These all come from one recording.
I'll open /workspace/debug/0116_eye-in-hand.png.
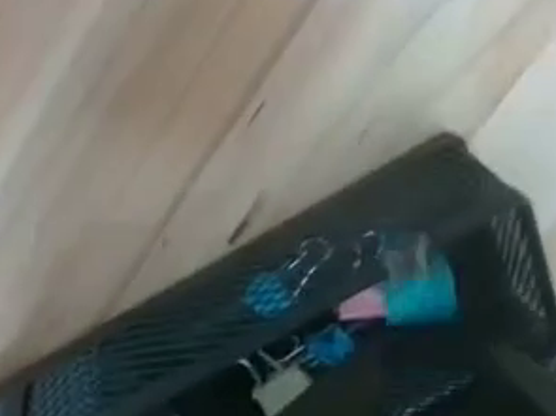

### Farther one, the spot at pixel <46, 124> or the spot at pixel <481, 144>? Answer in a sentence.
Of the spot at pixel <46, 124> and the spot at pixel <481, 144>, the camera is farther from the spot at pixel <481, 144>.

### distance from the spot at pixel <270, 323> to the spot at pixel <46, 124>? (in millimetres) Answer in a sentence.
The distance of the spot at pixel <270, 323> from the spot at pixel <46, 124> is about 64 mm.

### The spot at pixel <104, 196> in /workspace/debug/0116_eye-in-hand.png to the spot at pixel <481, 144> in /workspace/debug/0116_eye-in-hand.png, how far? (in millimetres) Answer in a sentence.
Measured point to point, the spot at pixel <104, 196> in /workspace/debug/0116_eye-in-hand.png and the spot at pixel <481, 144> in /workspace/debug/0116_eye-in-hand.png are 95 mm apart.

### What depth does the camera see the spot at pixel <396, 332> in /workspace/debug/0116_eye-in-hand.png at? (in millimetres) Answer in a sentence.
The depth at the spot at pixel <396, 332> in /workspace/debug/0116_eye-in-hand.png is 169 mm.

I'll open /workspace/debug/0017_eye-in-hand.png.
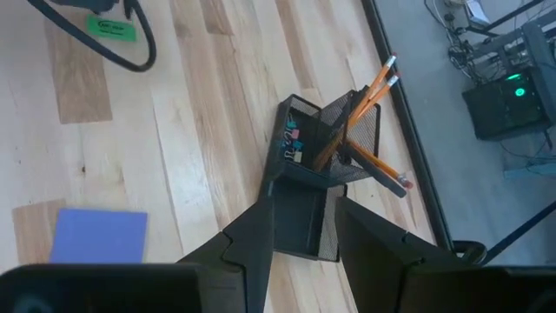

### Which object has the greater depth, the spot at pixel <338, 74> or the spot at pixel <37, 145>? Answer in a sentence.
Seen from the camera, of the spot at pixel <338, 74> and the spot at pixel <37, 145> the further one is the spot at pixel <338, 74>.

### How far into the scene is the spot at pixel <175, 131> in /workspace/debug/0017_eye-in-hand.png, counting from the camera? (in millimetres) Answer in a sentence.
The depth at the spot at pixel <175, 131> in /workspace/debug/0017_eye-in-hand.png is 334 mm.

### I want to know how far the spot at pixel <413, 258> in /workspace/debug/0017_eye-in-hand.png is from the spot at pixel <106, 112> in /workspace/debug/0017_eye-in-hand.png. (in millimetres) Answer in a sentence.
Measured in 3D, the distance from the spot at pixel <413, 258> in /workspace/debug/0017_eye-in-hand.png to the spot at pixel <106, 112> in /workspace/debug/0017_eye-in-hand.png is 330 mm.

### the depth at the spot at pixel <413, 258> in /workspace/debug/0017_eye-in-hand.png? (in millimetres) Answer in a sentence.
Measured from the camera, the spot at pixel <413, 258> in /workspace/debug/0017_eye-in-hand.png is 61 mm away.

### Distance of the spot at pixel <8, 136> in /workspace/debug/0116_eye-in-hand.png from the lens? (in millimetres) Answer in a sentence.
The range from the camera to the spot at pixel <8, 136> in /workspace/debug/0116_eye-in-hand.png is 136 mm.

